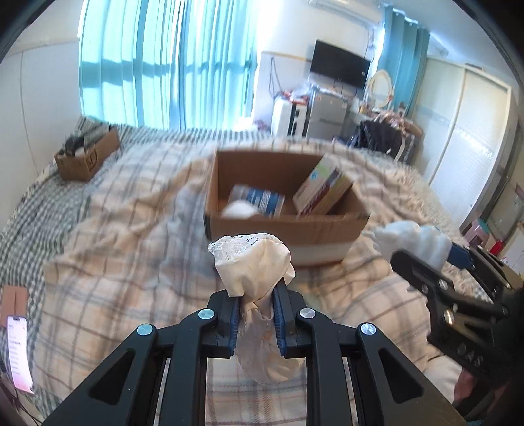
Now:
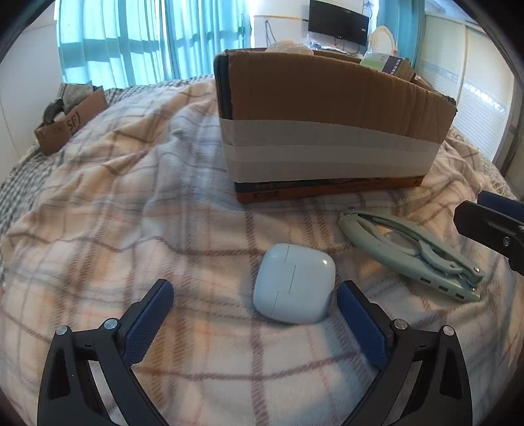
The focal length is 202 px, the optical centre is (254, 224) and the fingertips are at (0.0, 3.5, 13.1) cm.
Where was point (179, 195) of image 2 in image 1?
[182, 266]
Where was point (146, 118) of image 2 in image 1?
[157, 191]
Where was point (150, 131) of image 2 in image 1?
[159, 201]
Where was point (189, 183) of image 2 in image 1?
[187, 259]
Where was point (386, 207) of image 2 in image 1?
[304, 281]
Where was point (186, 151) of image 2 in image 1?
[185, 232]
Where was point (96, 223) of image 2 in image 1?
[130, 271]
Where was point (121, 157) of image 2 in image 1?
[141, 223]
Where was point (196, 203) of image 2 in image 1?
[191, 272]
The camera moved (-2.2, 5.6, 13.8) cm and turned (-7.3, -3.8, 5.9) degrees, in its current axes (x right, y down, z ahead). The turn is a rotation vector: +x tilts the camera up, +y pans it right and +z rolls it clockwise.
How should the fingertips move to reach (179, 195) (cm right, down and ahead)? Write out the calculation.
Match in image 1: (182, 266)
Lens distortion: too large to triangulate
Depth ≈ 15.2 cm
Right of the camera ≈ -5.9 cm
Down from the camera ≈ -2.3 cm
Offset = (right, down, depth) - fingertips = (-5.9, -2.3, 15.2) - (0.0, 3.5, 13.1) = (-5.9, -5.8, 2.1) cm
Would the fingertips close on that exact spot? no
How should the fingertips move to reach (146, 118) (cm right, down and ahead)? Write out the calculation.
Match in image 1: (157, 191)
Lens distortion: too large to triangulate
Depth ≈ 22.7 cm
Right of the camera ≈ -15.1 cm
Down from the camera ≈ -14.9 cm
Offset = (right, down, depth) - fingertips = (-15.1, -14.9, 22.7) - (0.0, 3.5, 13.1) = (-15.1, -18.4, 9.6) cm
Would the fingertips close on that exact spot? no
